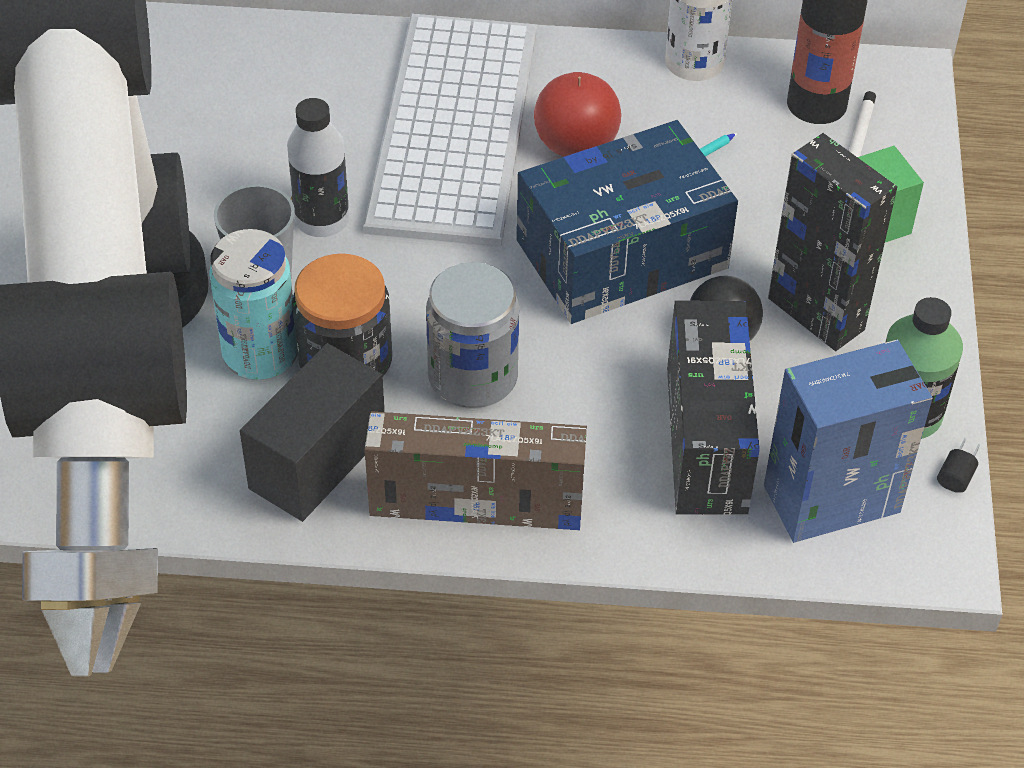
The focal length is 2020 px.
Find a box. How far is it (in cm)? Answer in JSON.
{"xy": [475, 470], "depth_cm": 163.0}
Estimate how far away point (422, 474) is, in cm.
163.9
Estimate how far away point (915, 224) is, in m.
1.910
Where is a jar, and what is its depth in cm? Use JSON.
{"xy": [343, 310], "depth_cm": 170.2}
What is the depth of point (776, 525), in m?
1.690
